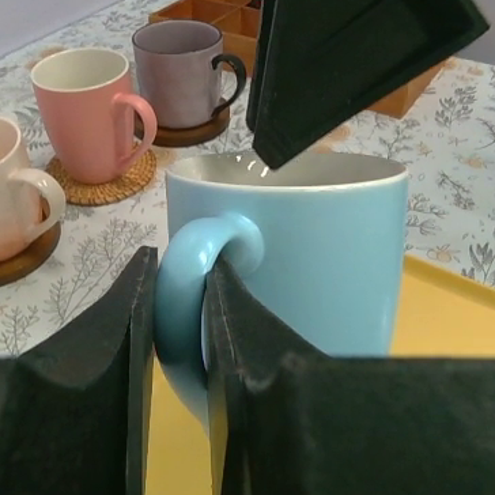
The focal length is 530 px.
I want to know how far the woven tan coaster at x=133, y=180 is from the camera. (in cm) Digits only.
48.8
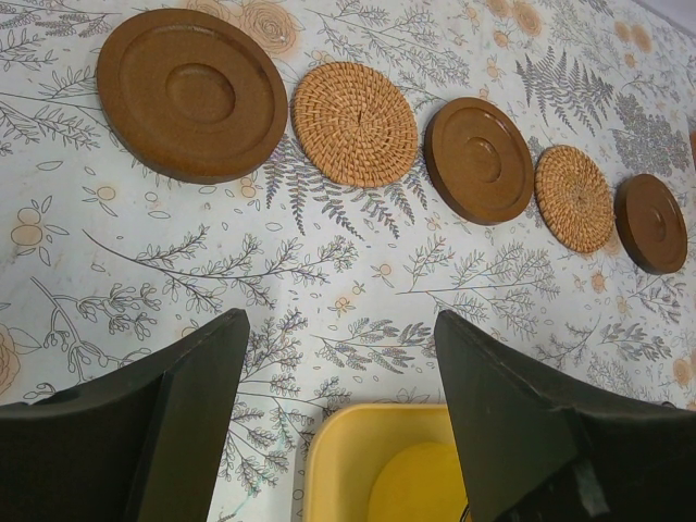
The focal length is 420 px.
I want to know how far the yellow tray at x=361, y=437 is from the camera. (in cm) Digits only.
25.9
